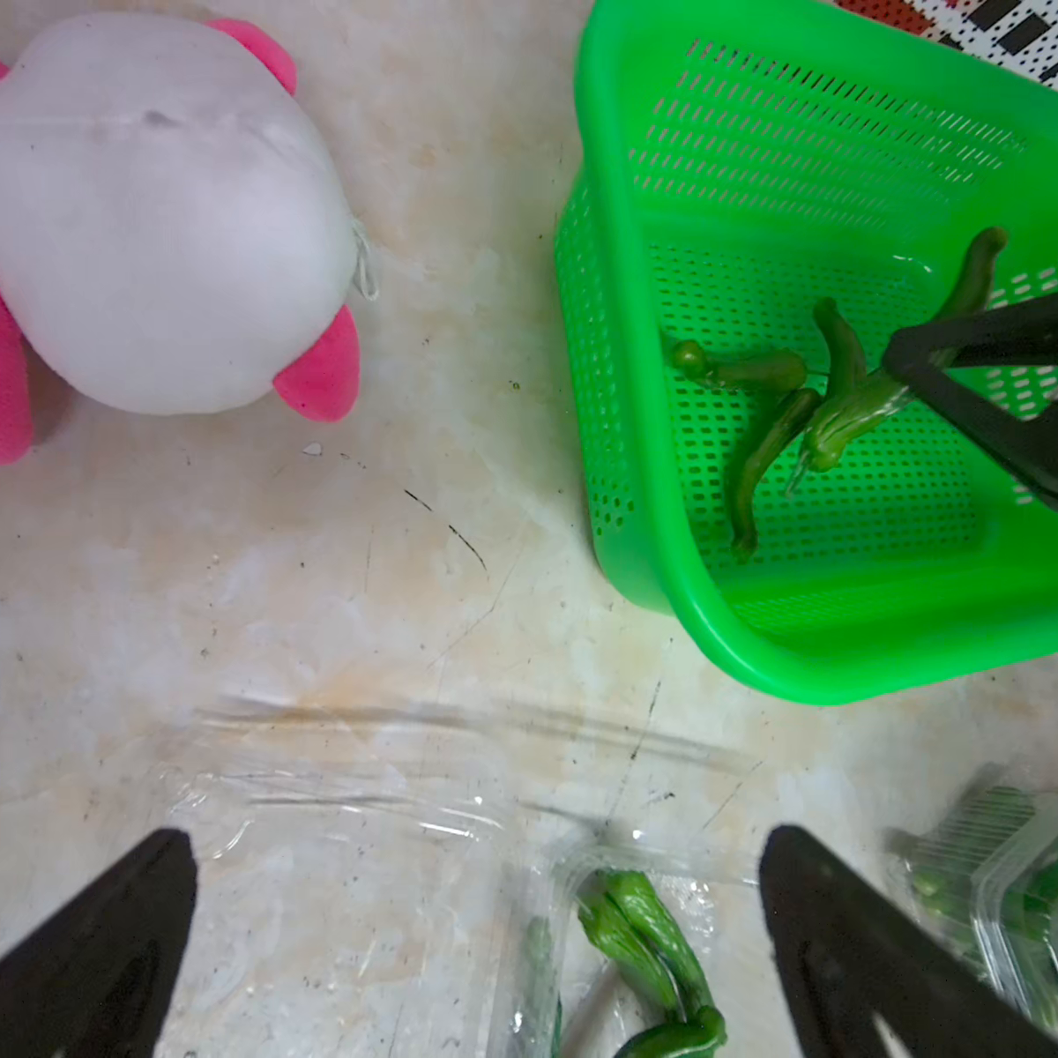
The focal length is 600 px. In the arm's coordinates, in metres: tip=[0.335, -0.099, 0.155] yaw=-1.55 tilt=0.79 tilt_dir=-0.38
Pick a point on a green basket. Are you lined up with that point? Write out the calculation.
Green basket: at (802, 148)
Spot straight below the gripper: (335, 755)
Error right in the image: about 0.217 m
Error up in the image: about 0.277 m
Image right, in the arm's axes = (cos(yaw), sin(yaw)) = (cos(-1.55), sin(-1.55)) = (0.021, -1.000)
Image up, in the arm's axes = (-sin(yaw), cos(yaw)) = (1.000, 0.021)
Move = error right * image right + error up * image up = 0.217 * (0.021, -1.000) + 0.277 * (1.000, 0.021) = (0.282, -0.211) m
Goal = tip + move = (0.335, -0.099) + (0.282, -0.211) = (0.617, -0.310) m
Length of the move = sqrt(0.282^2 + (-0.211)^2) = 0.352 m
Lined up (within 0.02 m)? 0.352 >= 0.02, so no
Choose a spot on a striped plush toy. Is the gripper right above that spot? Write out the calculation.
Striped plush toy: at (103, 200)
Spot straight below the gripper: (335, 755)
Error right in the image: about -0.080 m
Error up in the image: about 0.143 m
Image right, in the arm's axes = (cos(yaw), sin(yaw)) = (cos(-1.55), sin(-1.55)) = (0.021, -1.000)
Image up, in the arm's axes = (-sin(yaw), cos(yaw)) = (1.000, 0.021)
Move = error right * image right + error up * image up = -0.080 * (0.021, -1.000) + 0.143 * (1.000, 0.021) = (0.141, 0.083) m
Goal = tip + move = (0.335, -0.099) + (0.141, 0.083) = (0.476, -0.016) m
Length of the move = sqrt(0.141^2 + 0.083^2) = 0.164 m
Lined up (within 0.02 m)? 0.164 >= 0.02, so no
